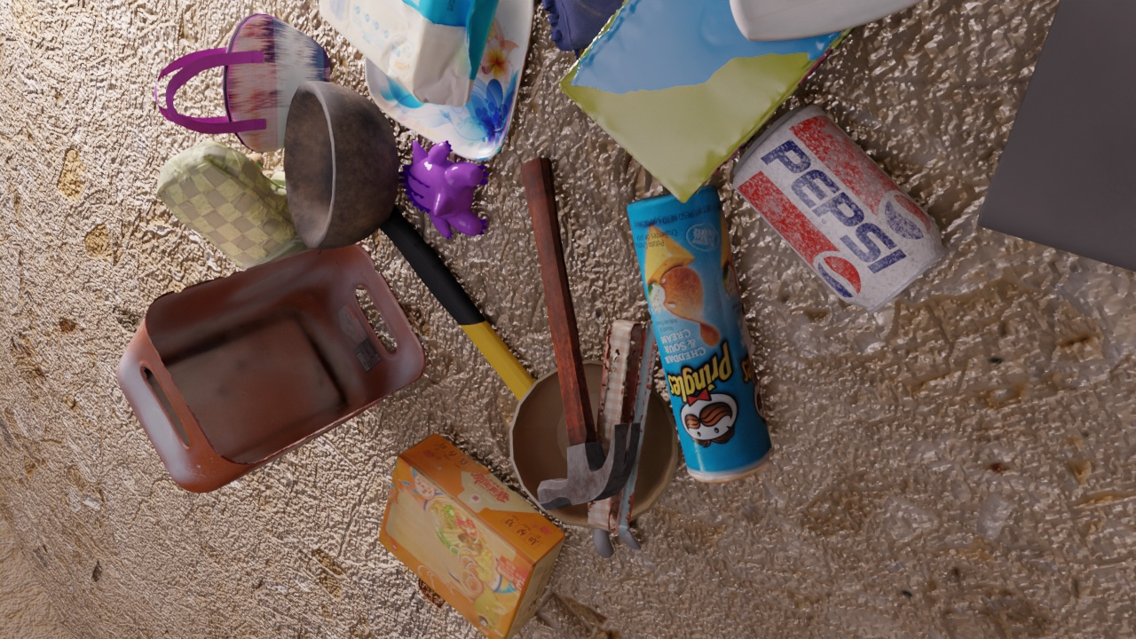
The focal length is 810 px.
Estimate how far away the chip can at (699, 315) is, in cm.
65.0
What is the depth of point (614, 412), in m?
0.667
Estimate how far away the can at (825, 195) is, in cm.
55.7
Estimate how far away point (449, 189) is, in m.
0.753
